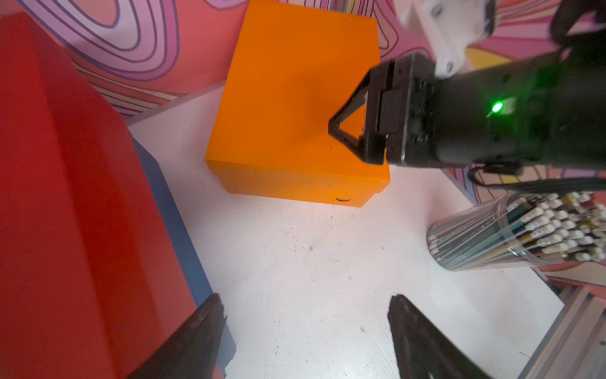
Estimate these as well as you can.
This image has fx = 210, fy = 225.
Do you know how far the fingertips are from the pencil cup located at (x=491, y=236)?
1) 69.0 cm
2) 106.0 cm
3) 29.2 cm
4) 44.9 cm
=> 3
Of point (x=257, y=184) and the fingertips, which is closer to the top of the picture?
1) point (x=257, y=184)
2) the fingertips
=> 1
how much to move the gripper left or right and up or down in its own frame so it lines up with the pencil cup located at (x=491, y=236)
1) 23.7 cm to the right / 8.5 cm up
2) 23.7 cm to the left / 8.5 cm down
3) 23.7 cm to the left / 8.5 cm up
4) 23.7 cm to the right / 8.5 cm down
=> 4
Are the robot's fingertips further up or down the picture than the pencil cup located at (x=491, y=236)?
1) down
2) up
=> 1
